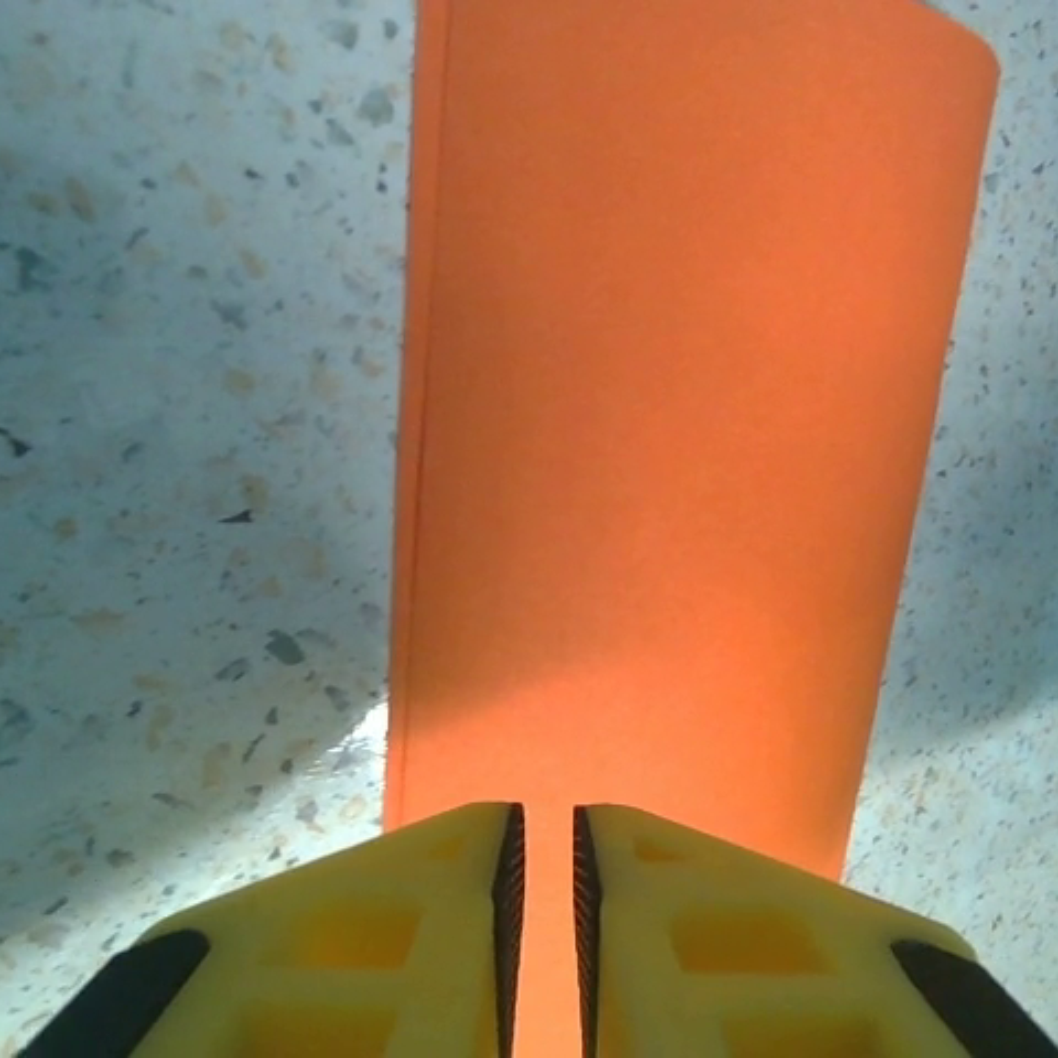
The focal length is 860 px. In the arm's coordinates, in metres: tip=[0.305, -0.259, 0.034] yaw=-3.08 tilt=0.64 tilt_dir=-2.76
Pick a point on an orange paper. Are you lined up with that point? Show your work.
Orange paper: pixel (693, 210)
Where the gripper would land, going straight down: (446, 750)
Offset right in the picture ~ 0.037 m
Offset up in the picture ~ 0.067 m
Picture right, in the arm's axes = (cos(yaw), sin(yaw)) = (cos(-3.08), sin(-3.08)) = (-0.998, -0.062)
Picture up, in the arm's axes = (-sin(yaw), cos(yaw)) = (0.062, -0.998)
Move = offset right * picture right + offset up * picture up = 0.037 * (-0.998, -0.062) + 0.067 * (0.062, -0.998) = (-0.033, -0.069) m
Target = tip + move = (0.305, -0.259) + (-0.033, -0.069) = (0.272, -0.328) m
Distance to move = sqrt((-0.033)**2 + (-0.069)**2) = 0.076 m
Lined up (within 0.02 m)? 0.076 >= 0.02, so no
